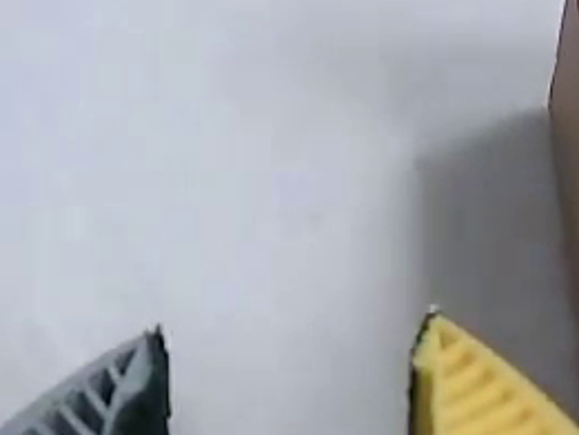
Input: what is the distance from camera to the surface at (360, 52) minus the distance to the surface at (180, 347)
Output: 5.5 centimetres
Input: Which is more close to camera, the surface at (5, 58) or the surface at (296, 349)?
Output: the surface at (296, 349)
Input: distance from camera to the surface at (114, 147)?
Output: 26.9 centimetres
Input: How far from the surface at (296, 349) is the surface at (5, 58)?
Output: 13.1 centimetres
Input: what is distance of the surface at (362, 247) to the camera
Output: 24.7 centimetres
